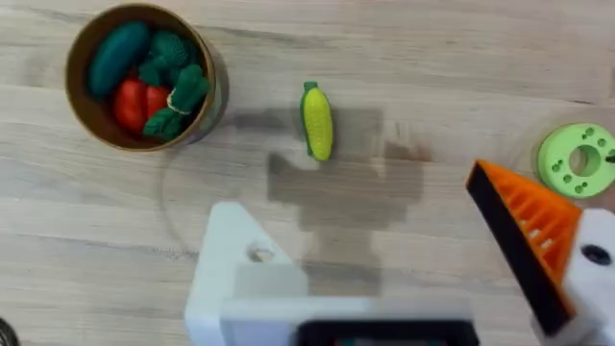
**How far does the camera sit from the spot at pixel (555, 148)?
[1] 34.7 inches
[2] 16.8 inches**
2

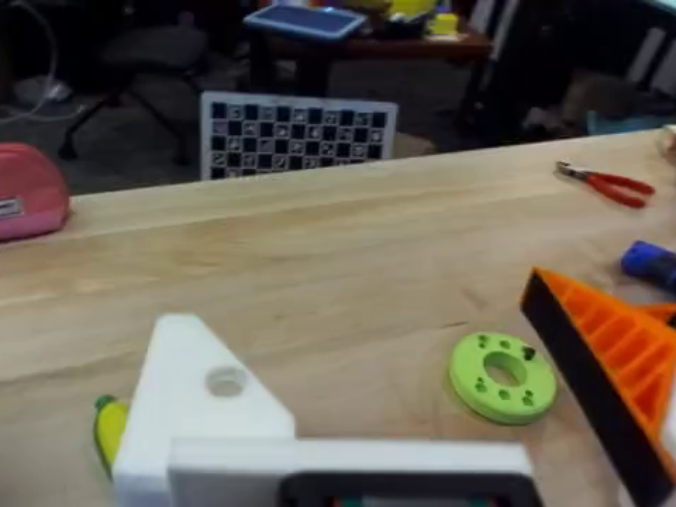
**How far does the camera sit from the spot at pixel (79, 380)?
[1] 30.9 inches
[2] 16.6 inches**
2

